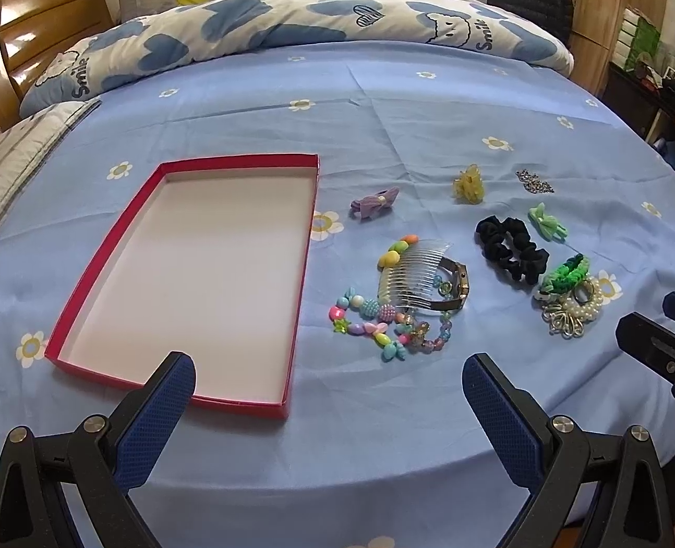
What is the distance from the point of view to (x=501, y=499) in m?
0.151

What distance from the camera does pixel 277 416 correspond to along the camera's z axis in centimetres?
18.6

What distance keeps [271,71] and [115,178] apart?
17.34 inches

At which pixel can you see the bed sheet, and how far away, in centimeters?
[448, 104], 52.1 centimeters

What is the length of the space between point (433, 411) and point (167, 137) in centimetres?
52.6

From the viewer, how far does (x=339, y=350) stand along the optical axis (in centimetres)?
23.0

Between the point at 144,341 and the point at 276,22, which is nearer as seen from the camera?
the point at 144,341

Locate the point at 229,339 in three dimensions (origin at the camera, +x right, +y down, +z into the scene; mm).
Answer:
(-82, 50, 233)

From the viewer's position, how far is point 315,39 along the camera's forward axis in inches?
28.46

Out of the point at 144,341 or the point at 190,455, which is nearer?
the point at 190,455

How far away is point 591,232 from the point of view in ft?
1.045

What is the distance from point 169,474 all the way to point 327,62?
809 mm

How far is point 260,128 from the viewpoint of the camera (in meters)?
0.446

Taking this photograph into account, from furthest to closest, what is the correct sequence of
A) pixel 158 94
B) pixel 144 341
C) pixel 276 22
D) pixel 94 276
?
1. pixel 276 22
2. pixel 158 94
3. pixel 94 276
4. pixel 144 341

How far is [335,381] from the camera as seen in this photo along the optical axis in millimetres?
213

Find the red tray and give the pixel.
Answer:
(83, 317)

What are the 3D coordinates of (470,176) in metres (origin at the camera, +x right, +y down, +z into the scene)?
(0.153, -0.111, 0.336)

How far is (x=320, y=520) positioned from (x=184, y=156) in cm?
45.7

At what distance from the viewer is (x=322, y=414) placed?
19.7cm
